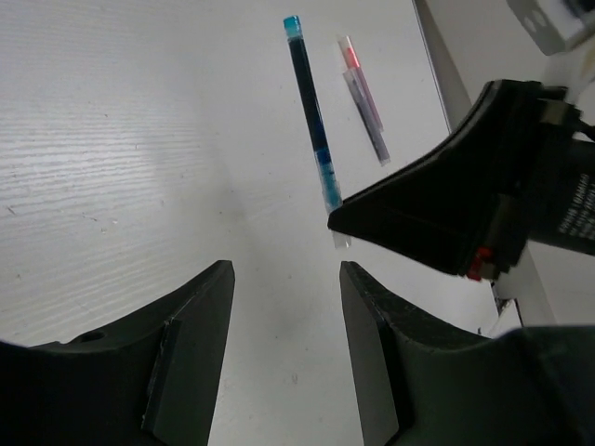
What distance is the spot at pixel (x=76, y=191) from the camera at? I'd estimate 21.1 cm.
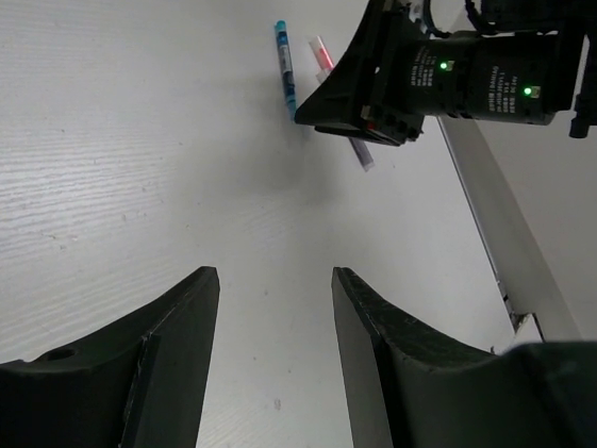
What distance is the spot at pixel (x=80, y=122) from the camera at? I'd estimate 26.2 cm.
